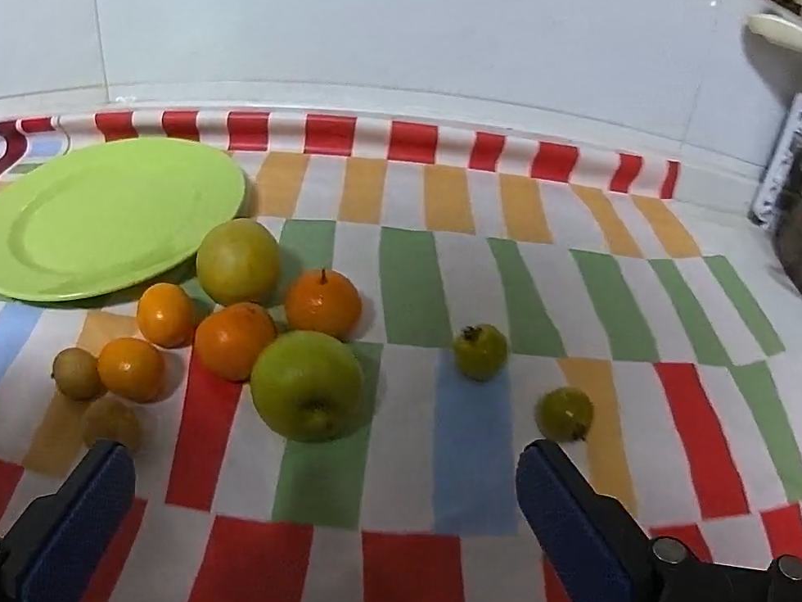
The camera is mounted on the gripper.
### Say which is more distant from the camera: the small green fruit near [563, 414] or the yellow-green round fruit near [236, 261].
The yellow-green round fruit is deeper.

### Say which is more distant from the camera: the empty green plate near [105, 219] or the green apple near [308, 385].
The empty green plate is deeper.

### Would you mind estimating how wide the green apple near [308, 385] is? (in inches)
Approximately 1.9 inches.

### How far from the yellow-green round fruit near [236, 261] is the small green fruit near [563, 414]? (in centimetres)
That's roughly 18.4 centimetres.

